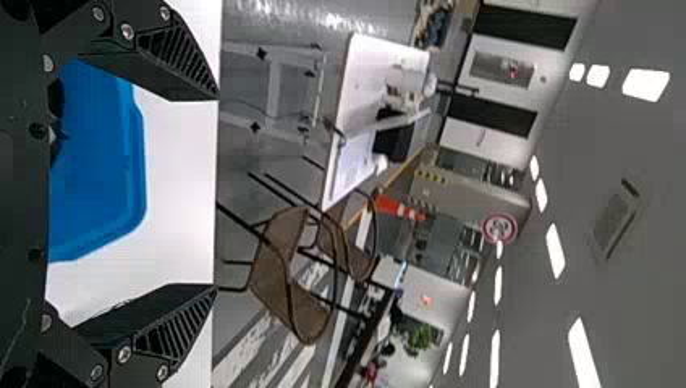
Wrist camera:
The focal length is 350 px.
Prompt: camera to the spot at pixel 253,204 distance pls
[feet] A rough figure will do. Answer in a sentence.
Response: That's 7 ft.

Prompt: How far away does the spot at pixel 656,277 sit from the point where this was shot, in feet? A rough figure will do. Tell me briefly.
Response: Close to 9 ft.

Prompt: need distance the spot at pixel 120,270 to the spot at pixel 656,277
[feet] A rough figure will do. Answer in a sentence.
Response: I'd say 12 ft.

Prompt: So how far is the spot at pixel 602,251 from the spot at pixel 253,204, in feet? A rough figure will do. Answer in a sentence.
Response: It's about 12 ft.

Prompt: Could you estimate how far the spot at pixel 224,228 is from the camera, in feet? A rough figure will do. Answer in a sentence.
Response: The spot at pixel 224,228 sits about 7 ft away.

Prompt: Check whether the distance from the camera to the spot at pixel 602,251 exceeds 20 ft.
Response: No.

